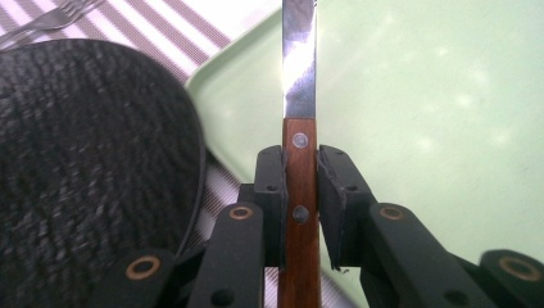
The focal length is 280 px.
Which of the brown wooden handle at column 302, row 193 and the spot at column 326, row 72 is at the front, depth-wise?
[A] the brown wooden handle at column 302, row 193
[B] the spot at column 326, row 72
A
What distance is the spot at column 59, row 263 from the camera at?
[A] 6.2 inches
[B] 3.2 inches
A
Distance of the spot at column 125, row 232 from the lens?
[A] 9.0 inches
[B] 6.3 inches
B
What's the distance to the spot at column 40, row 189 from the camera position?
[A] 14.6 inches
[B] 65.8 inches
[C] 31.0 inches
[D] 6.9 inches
D
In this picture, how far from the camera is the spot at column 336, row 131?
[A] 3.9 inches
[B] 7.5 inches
B
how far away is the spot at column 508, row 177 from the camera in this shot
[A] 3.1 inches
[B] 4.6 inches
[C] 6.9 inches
C
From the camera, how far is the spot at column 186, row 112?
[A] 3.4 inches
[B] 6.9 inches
B
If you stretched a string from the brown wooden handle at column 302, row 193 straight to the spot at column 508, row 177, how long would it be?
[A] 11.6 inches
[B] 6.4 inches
B
